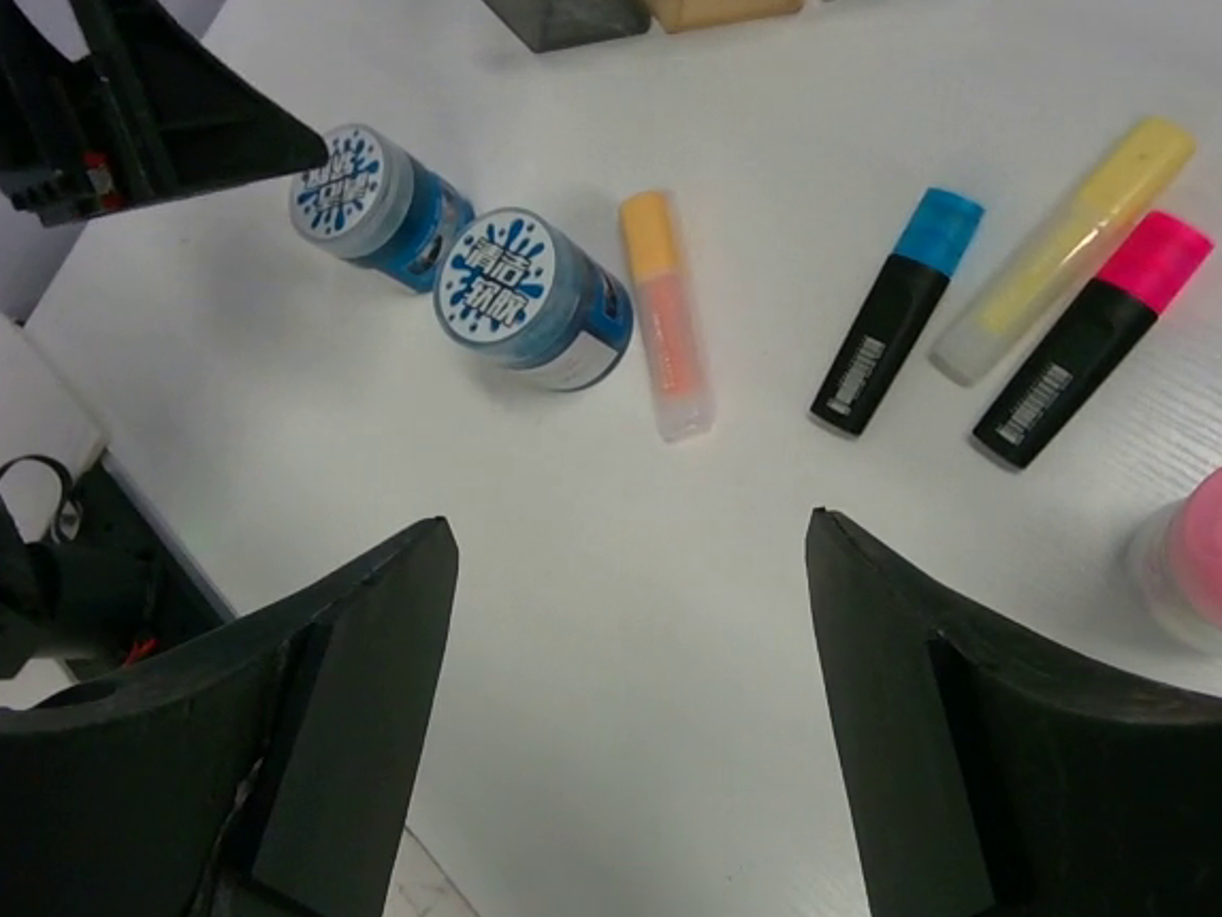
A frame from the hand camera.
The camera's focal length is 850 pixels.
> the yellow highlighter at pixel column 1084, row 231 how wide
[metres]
0.025 metres
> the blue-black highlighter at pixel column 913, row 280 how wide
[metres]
0.024 metres
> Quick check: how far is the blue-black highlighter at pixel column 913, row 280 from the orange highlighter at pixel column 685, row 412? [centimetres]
11.0 centimetres
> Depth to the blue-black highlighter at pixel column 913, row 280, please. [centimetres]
33.4 centimetres
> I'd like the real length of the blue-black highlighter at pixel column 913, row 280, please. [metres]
0.105 metres
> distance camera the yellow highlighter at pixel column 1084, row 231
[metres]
0.312 metres
